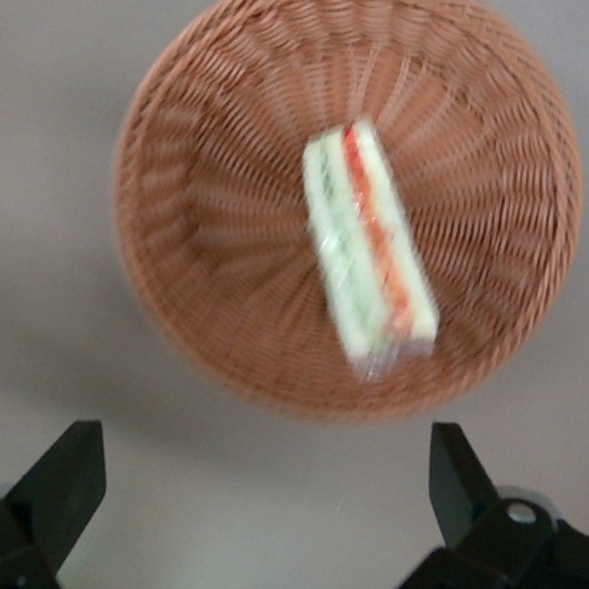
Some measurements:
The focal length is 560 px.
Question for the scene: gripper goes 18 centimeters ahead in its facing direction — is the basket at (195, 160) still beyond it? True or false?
true
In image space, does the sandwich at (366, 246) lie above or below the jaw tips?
The sandwich at (366, 246) appears above the jaw tips in the frame.
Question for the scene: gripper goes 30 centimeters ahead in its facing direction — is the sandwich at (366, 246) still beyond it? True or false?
false
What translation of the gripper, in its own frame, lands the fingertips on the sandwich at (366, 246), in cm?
It's 4.3 centimeters to the right, 3.2 centimeters up and 15.1 centimeters forward in the gripper's frame.
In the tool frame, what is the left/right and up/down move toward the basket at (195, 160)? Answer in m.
The sideways and vertical offset from the gripper's axis to the basket at (195, 160) is 0.069 meters to the left and 0.078 meters up.
